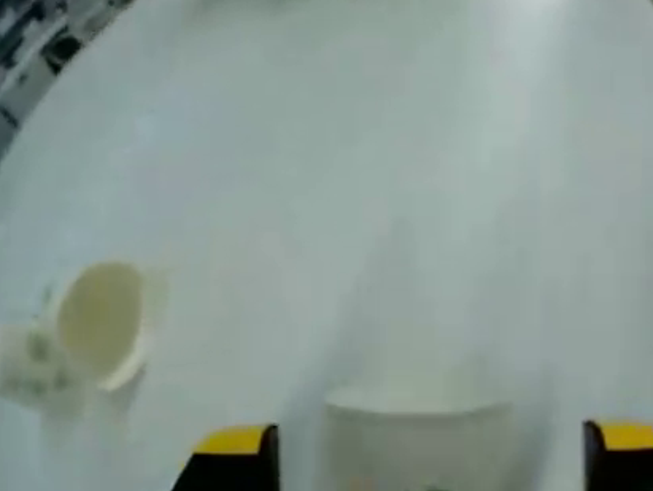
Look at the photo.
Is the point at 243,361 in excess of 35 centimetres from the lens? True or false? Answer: False.
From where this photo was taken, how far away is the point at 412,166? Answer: About 20.3 centimetres.
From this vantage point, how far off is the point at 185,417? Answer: About 16.8 centimetres.
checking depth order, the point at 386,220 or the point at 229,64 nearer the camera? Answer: The point at 386,220.
